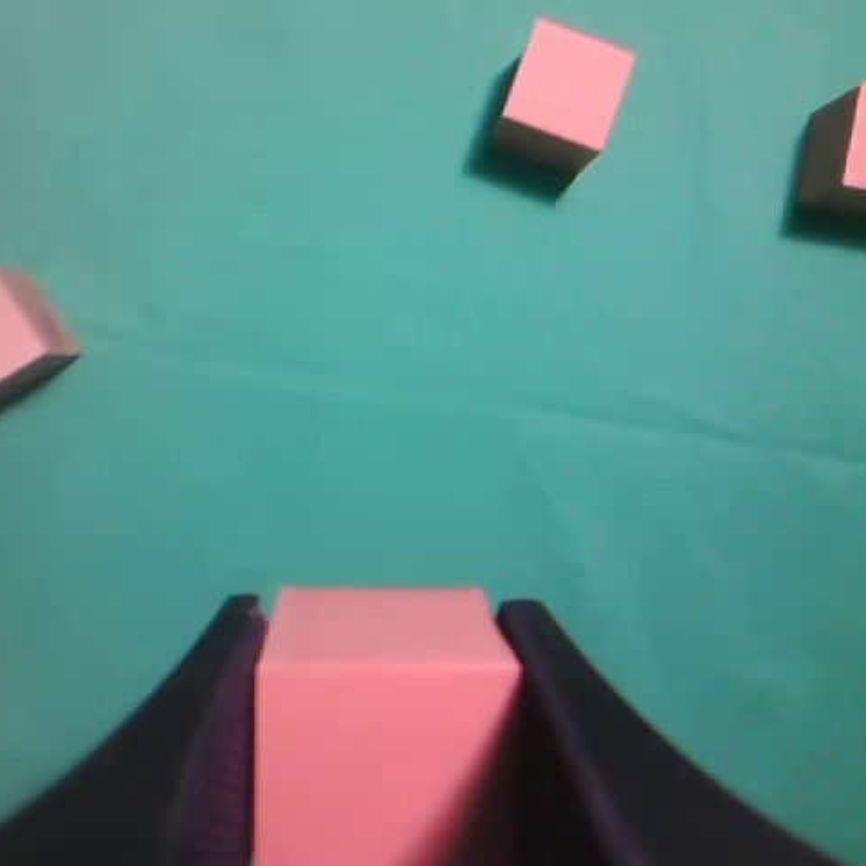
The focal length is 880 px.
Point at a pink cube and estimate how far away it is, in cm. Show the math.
Pixel: (388, 686)
Endpoints: (257, 726), (511, 729)
Size in pixels = √((511 - 257)² + (729 - 726)²) = 254 px
Physical size ≈ 2.9 cm
Depth = focal length · physical size / size in pixels = 880 · 2.9 / 254 = 10.0 cm
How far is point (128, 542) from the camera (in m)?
0.29
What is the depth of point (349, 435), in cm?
29.4
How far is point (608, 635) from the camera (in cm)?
29.5
